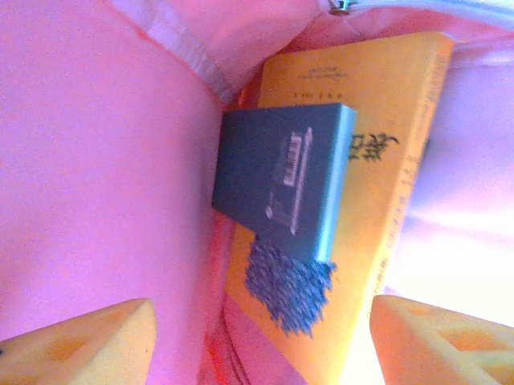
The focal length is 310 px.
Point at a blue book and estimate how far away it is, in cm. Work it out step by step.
Position in the image: (282, 188)
Edges: (267, 239), (291, 107)
Span in pixels = √((291 - 267)² + (239 - 107)²) = 134 px
Real span ≈ 8.8 cm
Depth = focal length × real span / span in pixels = 310 × 8.8 / 134 = 20.4 cm
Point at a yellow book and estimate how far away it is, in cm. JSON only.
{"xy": [386, 145], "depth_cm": 16.0}
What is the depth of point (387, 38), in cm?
16.0
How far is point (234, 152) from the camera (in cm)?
25.0
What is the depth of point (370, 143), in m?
0.166
